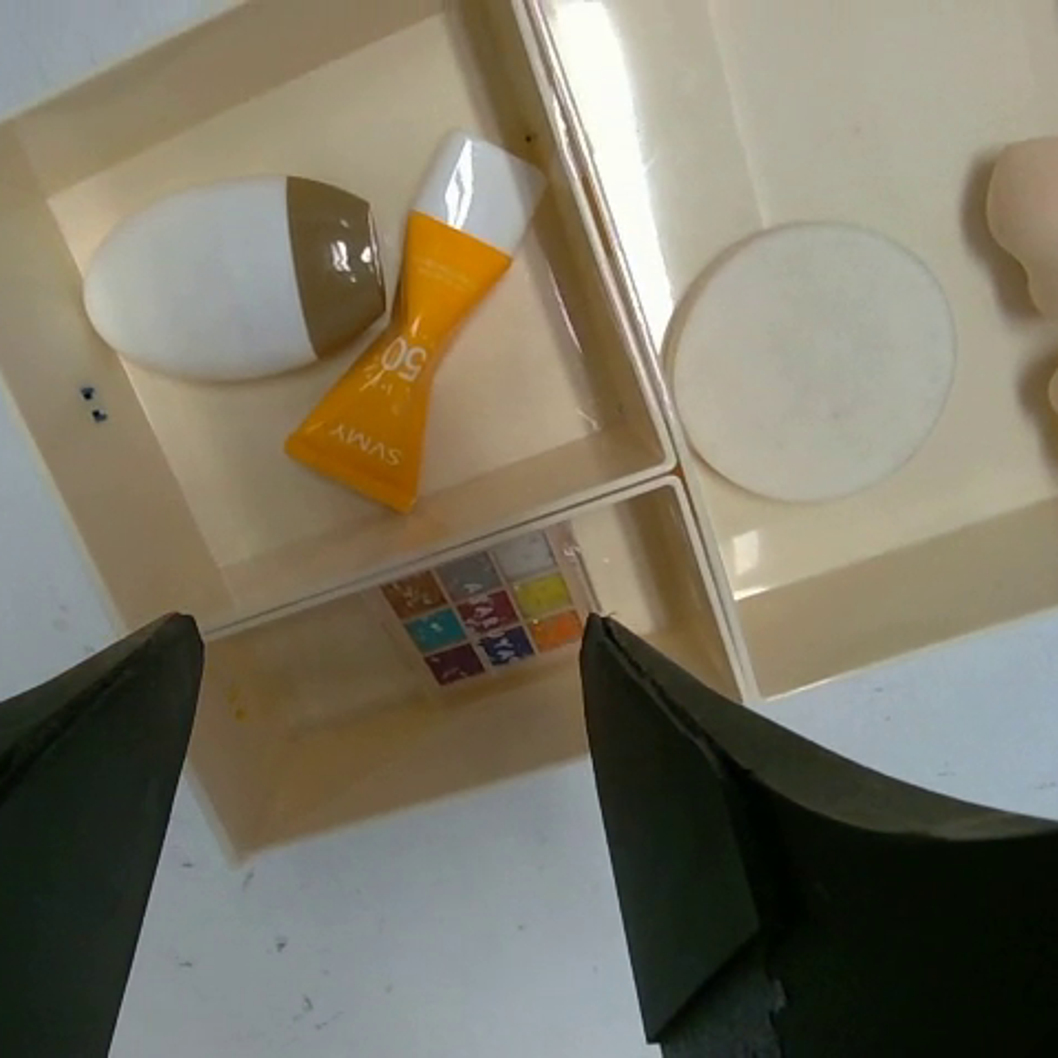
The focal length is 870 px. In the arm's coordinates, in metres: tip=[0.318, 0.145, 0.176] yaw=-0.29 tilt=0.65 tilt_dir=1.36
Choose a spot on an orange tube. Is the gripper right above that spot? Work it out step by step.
Orange tube: at (393, 386)
Where the gripper would land: (436, 483)
Error right in the picture ≈ -0.012 m
Error up in the picture ≈ 0.035 m
Picture right, in the arm's axes = (cos(yaw), sin(yaw)) = (cos(-0.29), sin(-0.29)) = (0.958, -0.286)
Picture up, in the arm's axes = (-sin(yaw), cos(yaw)) = (0.286, 0.958)
Move = error right × picture right + error up × picture up = -0.012 × (0.958, -0.286) + 0.035 × (0.286, 0.958) = (-0.001, 0.037) m
New position = tip + move = (0.318, 0.145) + (-0.001, 0.037) = (0.317, 0.182) m
Length of the move = √((-0.001)² + 0.037²) = 0.037 m
Lined up (within 0.02 m)? 0.037 ≥ 0.02, so no
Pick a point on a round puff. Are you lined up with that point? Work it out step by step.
Round puff: at (807, 360)
Where the gripper would land: (436, 483)
Error right in the picture ≈ 0.117 m
Error up in the picture ≈ 0.044 m
Picture right, in the arm's axes = (cos(yaw), sin(yaw)) = (cos(-0.29), sin(-0.29)) = (0.958, -0.286)
Picture up, in the arm's axes = (-sin(yaw), cos(yaw)) = (0.286, 0.958)
Move = error right × picture right + error up × picture up = 0.117 × (0.958, -0.286) + 0.044 × (0.286, 0.958) = (0.125, 0.009) m
New position = tip + move = (0.318, 0.145) + (0.125, 0.009) = (0.443, 0.154) m
Length of the move = √(0.125² + 0.009²) = 0.125 m
Lined up (within 0.02 m)? 0.125 ≥ 0.02, so no
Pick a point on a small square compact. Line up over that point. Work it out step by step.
Small square compact: at (486, 607)
Where the gripper would land: (436, 483)
Error right in the picture ≈ 0.017 m
Error up in the picture ≈ -0.038 m
Picture right, in the arm's axes = (cos(yaw), sin(yaw)) = (cos(-0.29), sin(-0.29)) = (0.958, -0.286)
Picture up, in the arm's axes = (-sin(yaw), cos(yaw)) = (0.286, 0.958)
Move = error right × picture right + error up × picture up = 0.017 × (0.958, -0.286) + (-0.038) × (0.286, 0.958) = (0.005, -0.041) m
New position = tip + move = (0.318, 0.145) + (0.005, -0.041) = (0.323, 0.104) m
Length of the move = √(0.005² + (-0.041)²) = 0.041 m
Lined up before moving (within 0.02 m)? 0.041 ≥ 0.02, so no
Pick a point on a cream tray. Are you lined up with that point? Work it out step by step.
Cream tray: at (29, 375)
Where the gripper would land: (436, 483)
Error right in the picture ≈ -0.115 m
Error up in the picture ≈ 0.039 m
Picture right, in the arm's axes = (cos(yaw), sin(yaw)) = (cos(-0.29), sin(-0.29)) = (0.958, -0.286)
Picture up, in the arm's axes = (-sin(yaw), cos(yaw)) = (0.286, 0.958)
Move = error right × picture right + error up × picture up = -0.115 × (0.958, -0.286) + 0.039 × (0.286, 0.958) = (-0.099, 0.070) m
New position = tip + move = (0.318, 0.145) + (-0.099, 0.070) = (0.219, 0.215) m
Length of the move = √((-0.099)² + 0.070²) = 0.121 m
Lined up (within 0.02 m)? 0.121 ≥ 0.02, so no
